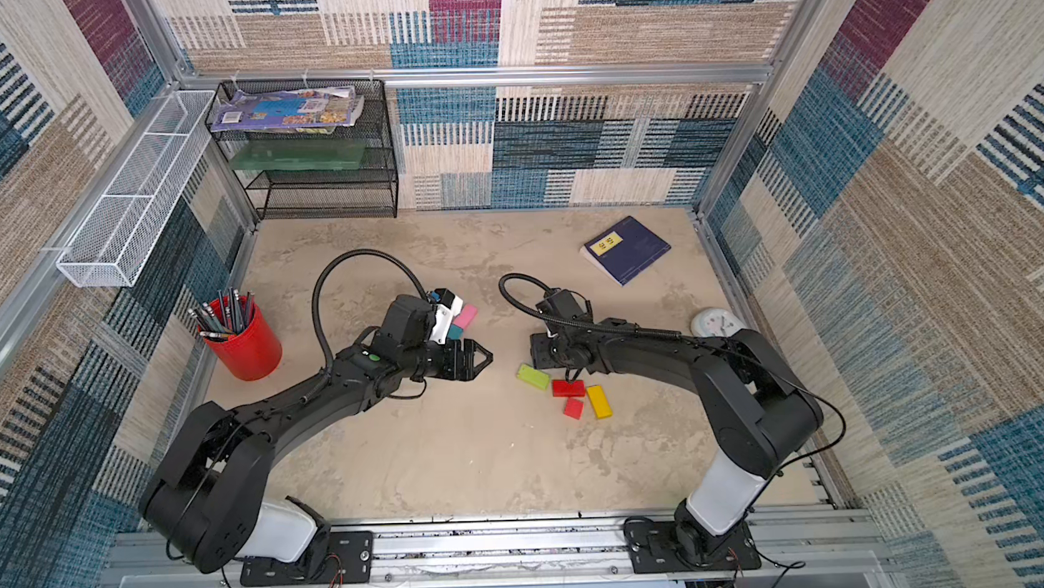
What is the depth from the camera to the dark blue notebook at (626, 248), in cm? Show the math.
True span ≈ 13.3 cm
Opposite edges: (609, 227), (643, 270)
Apparent span = √((643 − 609)² + (270 − 227)²) = 55 px
Focal length ≈ 470 px
Depth = focal length × true span ÷ apparent span = 470 × 13.3 ÷ 55 = 113.7 cm
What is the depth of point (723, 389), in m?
0.49
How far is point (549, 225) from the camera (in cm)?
121.3
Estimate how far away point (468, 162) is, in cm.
116.5
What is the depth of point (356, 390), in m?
0.59
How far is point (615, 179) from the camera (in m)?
1.21
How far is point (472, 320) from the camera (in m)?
1.03
